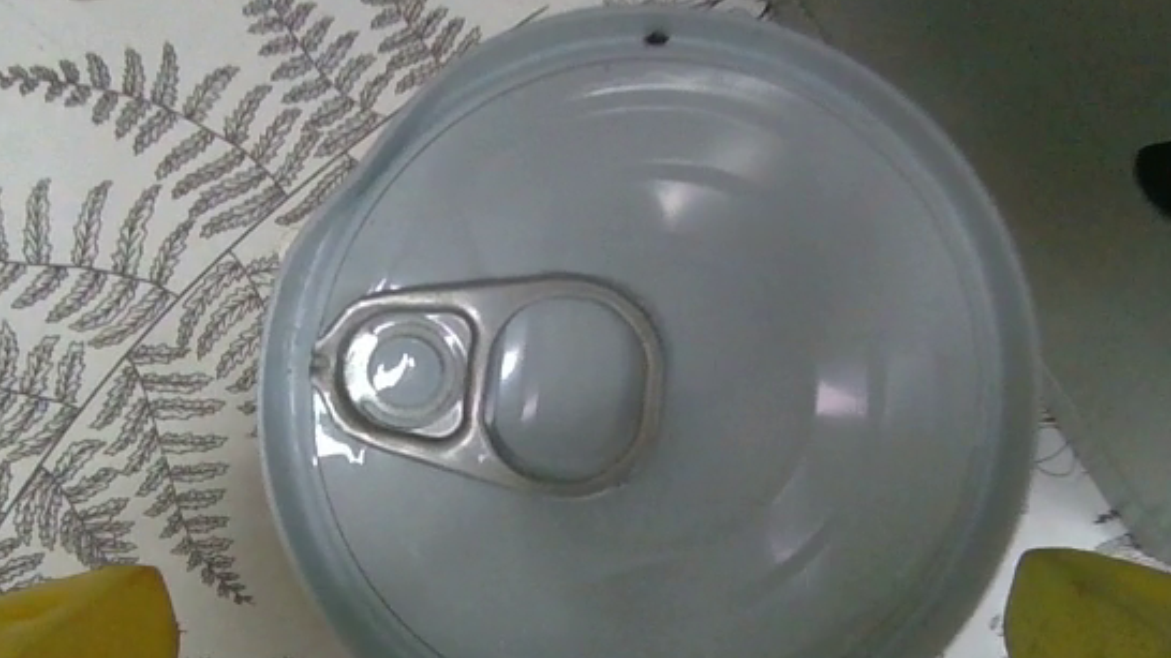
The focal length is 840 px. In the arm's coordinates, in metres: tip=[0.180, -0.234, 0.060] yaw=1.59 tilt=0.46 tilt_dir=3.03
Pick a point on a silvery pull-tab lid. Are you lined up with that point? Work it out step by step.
Silvery pull-tab lid: pixel (502, 382)
Where the gripper would land: (589, 598)
Error right in the image ~ -0.008 m
Error up in the image ~ 0.026 m
Image right, in the arm's axes = (cos(yaw), sin(yaw)) = (cos(1.59), sin(1.59)) = (-0.019, 1.000)
Image up, in the arm's axes = (-sin(yaw), cos(yaw)) = (-1.000, -0.019)
Move = error right * image right + error up * image up = -0.008 * (-0.019, 1.000) + 0.026 * (-1.000, -0.019) = (-0.026, -0.008) m
Target = tip + move = (0.180, -0.234) + (-0.026, -0.008) = (0.154, -0.242) m
Length of the move = sqrt((-0.026)**2 + (-0.008)**2) = 0.027 m
Lined up (within 0.02 m)? 0.027 >= 0.02, so no
